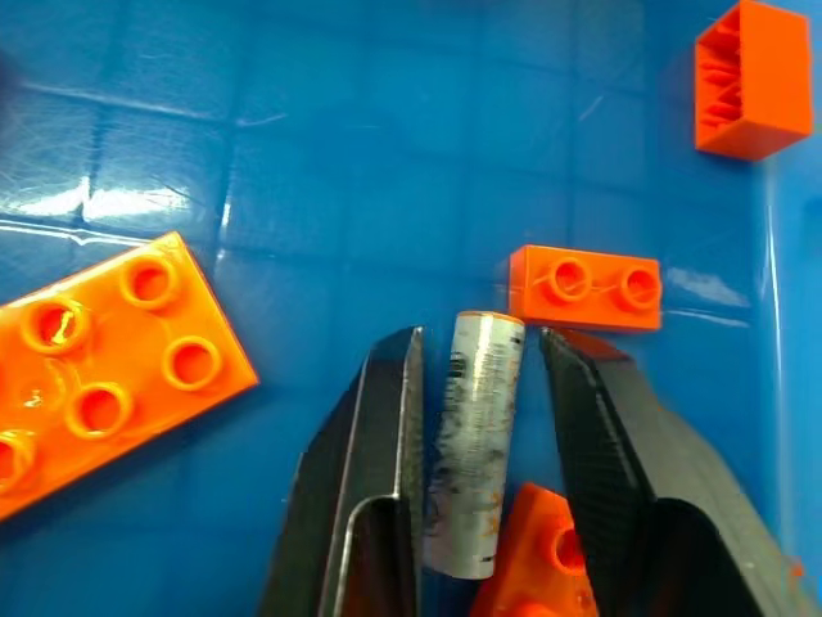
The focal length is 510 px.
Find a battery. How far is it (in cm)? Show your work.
Location: (466, 489)
Edges: (454, 576), (490, 312)
Apparent size = √((490 - 454)² + (576 - 312)²) = 266 px
Real size ≈ 5.1 cm
Distance = focal length × real size / apparent size = 510 × 5.1 / 266 = 9.8 cm
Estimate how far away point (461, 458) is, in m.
0.099
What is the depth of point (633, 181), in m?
0.135
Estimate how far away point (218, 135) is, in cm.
11.3
